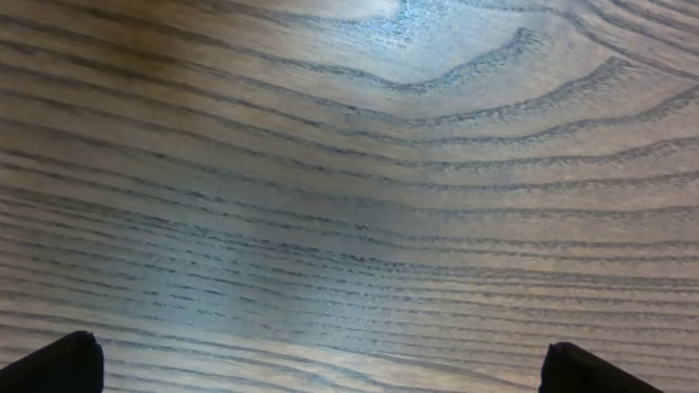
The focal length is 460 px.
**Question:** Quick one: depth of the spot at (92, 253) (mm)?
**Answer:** 143 mm

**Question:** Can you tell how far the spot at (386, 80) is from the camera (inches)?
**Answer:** 5.3 in

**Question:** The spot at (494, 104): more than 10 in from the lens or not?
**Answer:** No

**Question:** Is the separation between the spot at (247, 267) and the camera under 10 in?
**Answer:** Yes

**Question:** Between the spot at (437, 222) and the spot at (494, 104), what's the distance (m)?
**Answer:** 0.041 m

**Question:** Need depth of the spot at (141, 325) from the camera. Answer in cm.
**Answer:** 15.6 cm

